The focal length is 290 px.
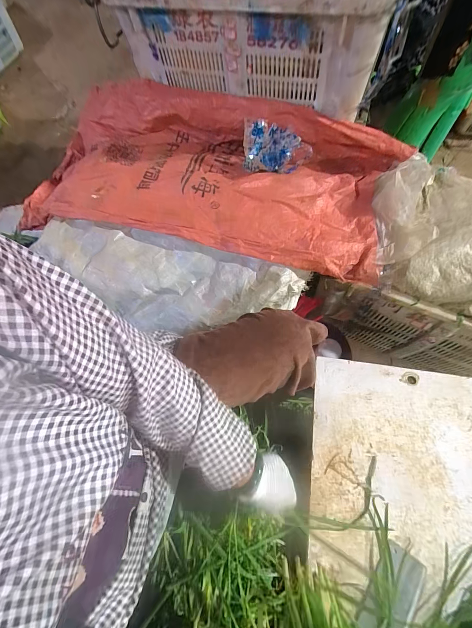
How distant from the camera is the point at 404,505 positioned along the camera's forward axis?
20.54 inches

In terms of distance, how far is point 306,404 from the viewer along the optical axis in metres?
0.862

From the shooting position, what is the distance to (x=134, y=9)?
583 millimetres

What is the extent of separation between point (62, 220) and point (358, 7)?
2.507 ft

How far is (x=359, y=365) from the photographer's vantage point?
25.49 inches

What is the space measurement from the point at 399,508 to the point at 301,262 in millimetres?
504

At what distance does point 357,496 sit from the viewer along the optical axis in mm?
532

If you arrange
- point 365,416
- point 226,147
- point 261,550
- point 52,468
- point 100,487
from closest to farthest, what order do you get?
point 52,468 < point 100,487 < point 261,550 < point 365,416 < point 226,147

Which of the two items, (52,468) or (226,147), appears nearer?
(52,468)

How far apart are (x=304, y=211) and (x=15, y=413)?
678 millimetres

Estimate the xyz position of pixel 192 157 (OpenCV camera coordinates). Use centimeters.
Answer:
(-11.4, -40.9, 74.4)

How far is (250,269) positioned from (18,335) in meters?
0.507

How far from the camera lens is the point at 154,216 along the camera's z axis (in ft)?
2.155

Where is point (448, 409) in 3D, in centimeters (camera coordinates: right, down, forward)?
(44.3, 20.0, 59.5)

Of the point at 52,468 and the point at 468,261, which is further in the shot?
the point at 468,261

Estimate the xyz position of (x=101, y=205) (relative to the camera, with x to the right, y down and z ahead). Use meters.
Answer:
(-0.316, -0.256, 0.670)

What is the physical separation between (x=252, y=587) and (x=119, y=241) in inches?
28.66

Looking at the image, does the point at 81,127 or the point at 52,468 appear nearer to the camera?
the point at 52,468

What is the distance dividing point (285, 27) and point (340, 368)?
2.442 feet

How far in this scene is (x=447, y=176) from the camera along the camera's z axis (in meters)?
0.802

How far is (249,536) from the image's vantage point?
518 mm

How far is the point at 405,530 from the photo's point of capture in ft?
1.659

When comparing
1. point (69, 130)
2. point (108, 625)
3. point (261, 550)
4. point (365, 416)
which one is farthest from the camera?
point (69, 130)
